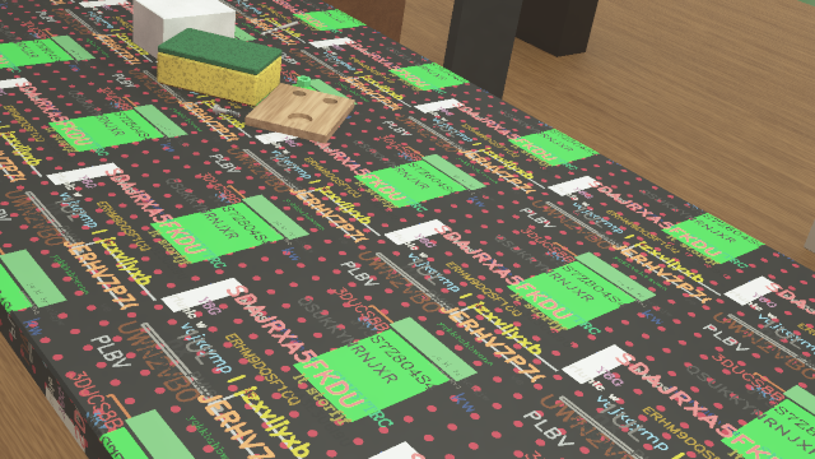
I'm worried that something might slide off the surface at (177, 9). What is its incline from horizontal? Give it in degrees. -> 1 degree
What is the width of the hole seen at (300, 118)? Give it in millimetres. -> 23 mm
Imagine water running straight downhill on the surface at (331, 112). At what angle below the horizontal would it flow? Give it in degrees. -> 0 degrees
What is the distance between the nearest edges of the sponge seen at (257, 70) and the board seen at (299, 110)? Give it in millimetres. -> 5 mm
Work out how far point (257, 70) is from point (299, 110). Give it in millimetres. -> 53 mm
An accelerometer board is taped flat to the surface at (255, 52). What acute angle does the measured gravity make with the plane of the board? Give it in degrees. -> 90 degrees
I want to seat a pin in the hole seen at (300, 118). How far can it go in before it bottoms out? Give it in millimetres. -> 5 mm
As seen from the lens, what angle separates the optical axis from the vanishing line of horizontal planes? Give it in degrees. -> 29 degrees
